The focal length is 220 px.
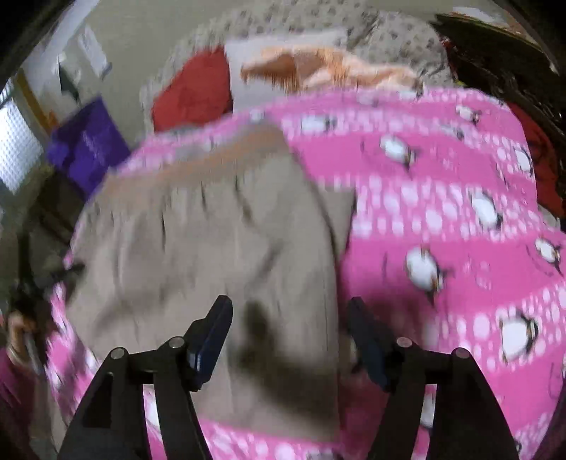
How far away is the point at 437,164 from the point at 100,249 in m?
0.475

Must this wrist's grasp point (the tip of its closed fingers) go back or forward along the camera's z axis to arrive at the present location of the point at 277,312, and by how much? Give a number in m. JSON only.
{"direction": "forward", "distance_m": 0.028}

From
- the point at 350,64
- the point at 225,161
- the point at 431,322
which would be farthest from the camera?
the point at 350,64

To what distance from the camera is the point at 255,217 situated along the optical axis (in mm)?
194

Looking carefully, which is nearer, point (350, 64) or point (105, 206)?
point (105, 206)

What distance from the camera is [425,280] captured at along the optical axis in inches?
6.85

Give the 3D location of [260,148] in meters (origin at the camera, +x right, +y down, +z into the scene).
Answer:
(-0.025, -0.089, 0.192)

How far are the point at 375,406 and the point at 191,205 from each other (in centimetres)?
27.3

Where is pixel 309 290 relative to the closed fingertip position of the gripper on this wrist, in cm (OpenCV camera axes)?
(1.6, 0.0, 3.3)

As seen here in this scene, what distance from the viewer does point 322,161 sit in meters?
0.237

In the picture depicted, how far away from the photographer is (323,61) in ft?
1.311

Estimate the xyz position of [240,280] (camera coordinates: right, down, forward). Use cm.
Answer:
(-4.0, 3.3, 18.0)

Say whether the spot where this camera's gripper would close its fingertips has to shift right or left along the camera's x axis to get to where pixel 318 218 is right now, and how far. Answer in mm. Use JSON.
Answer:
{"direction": "right", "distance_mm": 25}

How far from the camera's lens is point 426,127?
21.9 centimetres

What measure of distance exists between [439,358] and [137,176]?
1.325 feet

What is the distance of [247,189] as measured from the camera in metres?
0.208

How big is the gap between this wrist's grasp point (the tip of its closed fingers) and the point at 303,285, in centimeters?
3.7

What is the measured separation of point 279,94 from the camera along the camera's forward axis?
0.520 m

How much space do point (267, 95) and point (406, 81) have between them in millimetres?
385

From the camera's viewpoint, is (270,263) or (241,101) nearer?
(270,263)

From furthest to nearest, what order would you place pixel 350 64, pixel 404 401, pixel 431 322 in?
pixel 350 64 > pixel 431 322 > pixel 404 401

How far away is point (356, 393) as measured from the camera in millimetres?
149

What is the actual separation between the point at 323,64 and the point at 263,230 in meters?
0.504

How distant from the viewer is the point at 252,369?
5.66 inches

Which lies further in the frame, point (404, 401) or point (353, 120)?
point (353, 120)

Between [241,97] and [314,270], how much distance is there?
645 mm

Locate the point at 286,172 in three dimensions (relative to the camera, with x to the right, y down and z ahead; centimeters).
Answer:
(-0.1, -6.3, 18.9)
